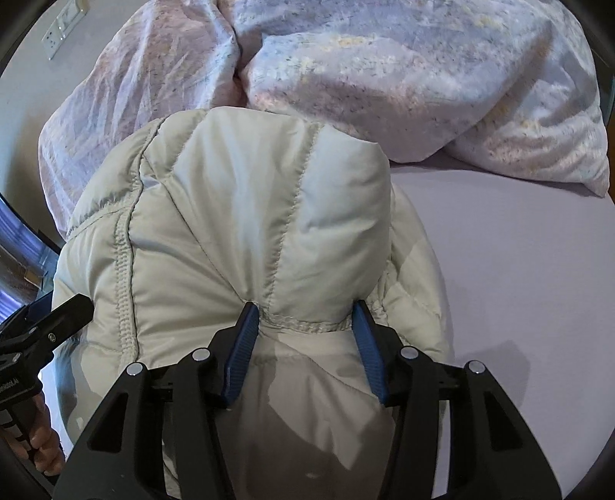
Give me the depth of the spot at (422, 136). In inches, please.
In camera coordinates, the spot at (422, 136) has a depth of 7.8 inches.

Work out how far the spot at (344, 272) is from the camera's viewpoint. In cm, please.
Along the camera's viewing axis, the spot at (344, 272) is 10.9 centimetres out.

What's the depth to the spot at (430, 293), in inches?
The estimated depth of the spot at (430, 293) from the camera is 4.5 inches.

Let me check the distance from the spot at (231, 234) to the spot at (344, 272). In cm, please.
The segment joining the spot at (231, 234) and the spot at (344, 272) has a length of 5.9 centimetres.

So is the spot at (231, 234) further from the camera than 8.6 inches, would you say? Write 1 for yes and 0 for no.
0

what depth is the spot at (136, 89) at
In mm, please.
Looking through the camera, the spot at (136, 89) is about 181 millimetres away.

